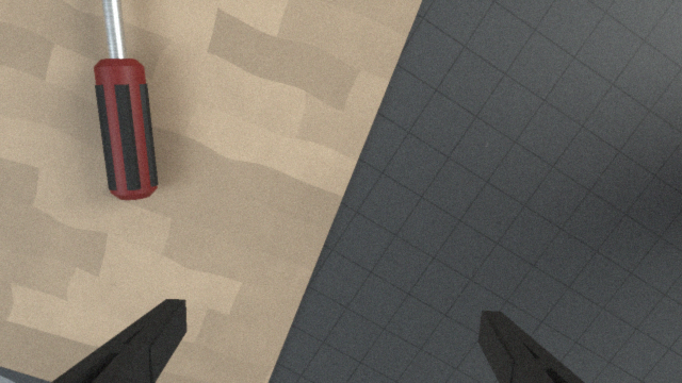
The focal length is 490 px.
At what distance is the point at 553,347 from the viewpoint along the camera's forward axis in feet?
0.817

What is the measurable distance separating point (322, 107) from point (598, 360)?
19.2cm

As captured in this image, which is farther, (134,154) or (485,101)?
(485,101)

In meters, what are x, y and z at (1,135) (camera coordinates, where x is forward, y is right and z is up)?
(0.214, -0.149, 0.025)

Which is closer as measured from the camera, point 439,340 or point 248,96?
point 248,96

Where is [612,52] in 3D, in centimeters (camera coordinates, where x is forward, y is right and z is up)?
(21.5, 12.0, 6.2)

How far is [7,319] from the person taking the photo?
234mm

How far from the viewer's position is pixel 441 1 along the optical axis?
20.9cm

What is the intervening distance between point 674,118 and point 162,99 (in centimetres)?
23.1

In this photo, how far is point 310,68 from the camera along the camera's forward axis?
0.211 meters

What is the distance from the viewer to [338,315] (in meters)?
0.242

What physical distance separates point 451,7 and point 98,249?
194mm

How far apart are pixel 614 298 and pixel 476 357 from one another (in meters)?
0.075

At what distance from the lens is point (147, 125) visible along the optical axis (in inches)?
7.94

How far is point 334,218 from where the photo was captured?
22.7cm

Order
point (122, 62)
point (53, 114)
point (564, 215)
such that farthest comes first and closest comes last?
1. point (564, 215)
2. point (53, 114)
3. point (122, 62)

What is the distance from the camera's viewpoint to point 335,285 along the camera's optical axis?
0.238 metres
